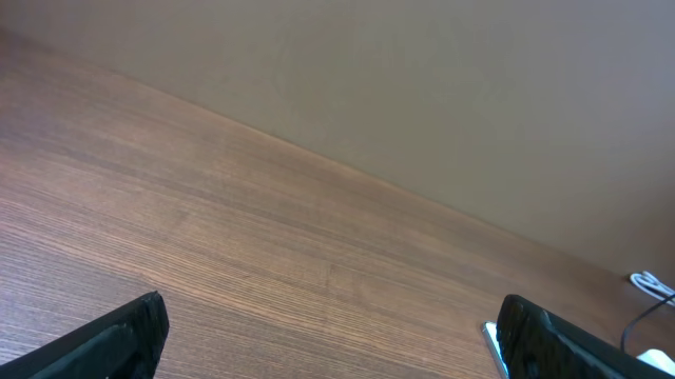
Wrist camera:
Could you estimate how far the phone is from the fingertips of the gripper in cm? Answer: 37.5
